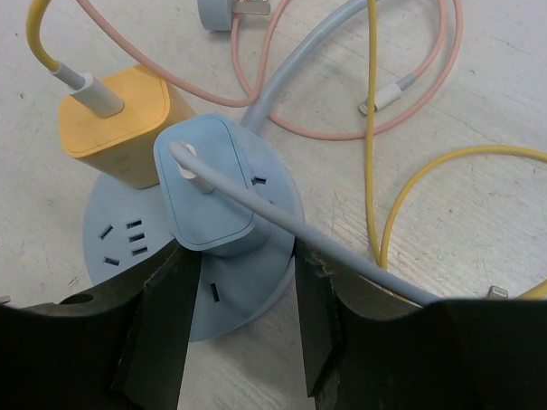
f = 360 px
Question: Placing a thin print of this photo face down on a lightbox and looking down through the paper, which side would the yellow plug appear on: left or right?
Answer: Right.

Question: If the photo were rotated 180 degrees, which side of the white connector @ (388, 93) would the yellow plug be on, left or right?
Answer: Right.

